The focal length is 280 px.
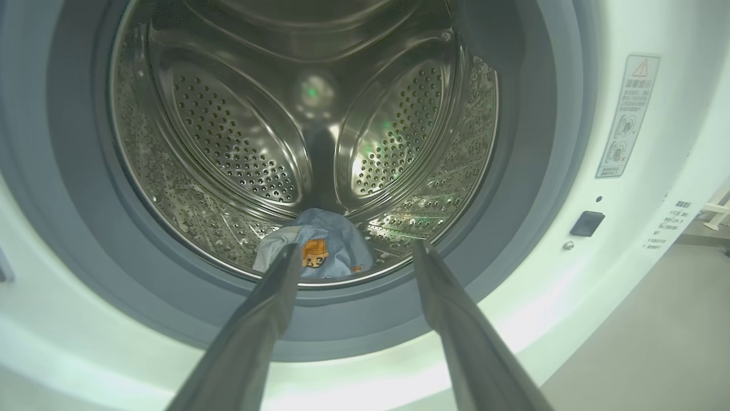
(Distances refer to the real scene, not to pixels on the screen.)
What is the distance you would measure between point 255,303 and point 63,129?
5.73 inches

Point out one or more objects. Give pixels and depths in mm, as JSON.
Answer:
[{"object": "grey rubber gasket", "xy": [73, 217], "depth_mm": 143}, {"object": "perforated steel drum", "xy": [239, 131], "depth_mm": 467}]

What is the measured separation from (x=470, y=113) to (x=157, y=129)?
500mm

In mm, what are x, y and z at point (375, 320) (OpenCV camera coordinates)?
(10, 92, 259)

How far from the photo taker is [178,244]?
0.242m

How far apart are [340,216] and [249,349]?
378 mm

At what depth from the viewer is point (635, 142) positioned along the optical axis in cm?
18.8

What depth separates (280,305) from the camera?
0.082 m

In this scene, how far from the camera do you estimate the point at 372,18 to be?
416mm

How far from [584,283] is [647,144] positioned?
12.6 cm

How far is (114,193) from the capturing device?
0.184 meters

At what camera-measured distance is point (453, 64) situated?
1.582 ft

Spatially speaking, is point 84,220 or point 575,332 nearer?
point 84,220

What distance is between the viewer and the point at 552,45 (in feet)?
0.463

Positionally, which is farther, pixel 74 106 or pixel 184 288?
pixel 184 288

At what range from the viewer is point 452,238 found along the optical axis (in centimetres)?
26.6

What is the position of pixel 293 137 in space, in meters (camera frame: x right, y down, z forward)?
(-0.125, -0.144, 0.487)

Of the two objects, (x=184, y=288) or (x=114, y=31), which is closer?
(x=114, y=31)
